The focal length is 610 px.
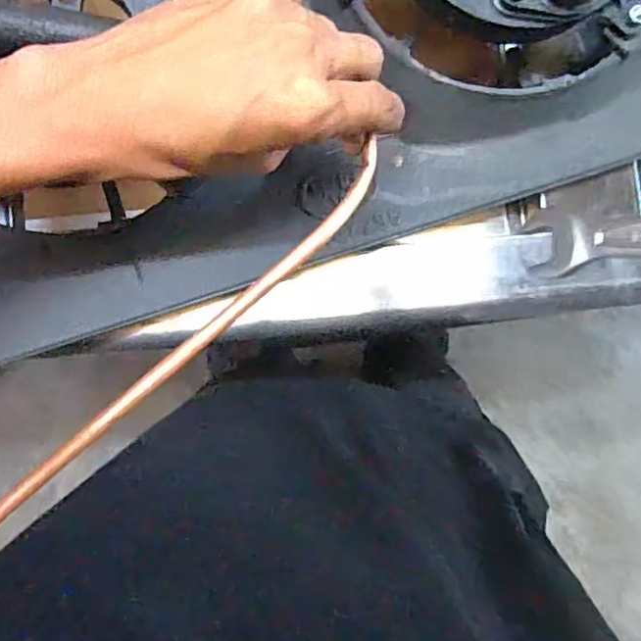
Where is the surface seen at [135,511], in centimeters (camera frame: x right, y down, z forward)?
(-9.6, 9.5, 31.7)

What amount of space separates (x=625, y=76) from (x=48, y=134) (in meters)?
0.332

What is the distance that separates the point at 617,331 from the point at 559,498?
0.388m

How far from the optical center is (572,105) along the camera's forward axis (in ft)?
1.197

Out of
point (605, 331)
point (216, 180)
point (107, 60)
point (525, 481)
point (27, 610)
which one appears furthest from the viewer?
point (605, 331)

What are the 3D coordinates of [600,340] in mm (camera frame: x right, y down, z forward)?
(600, 28, 1446)

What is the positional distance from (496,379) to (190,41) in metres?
1.314

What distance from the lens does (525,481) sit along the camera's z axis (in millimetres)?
561

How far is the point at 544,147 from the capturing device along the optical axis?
0.369 m

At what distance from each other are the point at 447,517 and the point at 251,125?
29.4 centimetres

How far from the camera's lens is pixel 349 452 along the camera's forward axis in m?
0.452

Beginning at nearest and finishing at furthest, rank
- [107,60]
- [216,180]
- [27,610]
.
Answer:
[107,60] < [27,610] < [216,180]

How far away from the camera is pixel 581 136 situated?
1.226ft

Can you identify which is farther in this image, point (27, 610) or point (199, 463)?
point (199, 463)

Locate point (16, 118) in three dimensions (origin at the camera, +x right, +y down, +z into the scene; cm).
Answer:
(-11.0, -7.3, 19.8)

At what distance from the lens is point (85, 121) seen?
0.686 ft

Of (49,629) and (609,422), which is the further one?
(609,422)

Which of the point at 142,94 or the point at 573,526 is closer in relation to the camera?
the point at 142,94

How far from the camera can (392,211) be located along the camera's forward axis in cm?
36.0

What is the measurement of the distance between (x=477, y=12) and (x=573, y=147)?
111 mm

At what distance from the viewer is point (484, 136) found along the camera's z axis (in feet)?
1.187

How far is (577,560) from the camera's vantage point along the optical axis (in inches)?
58.59
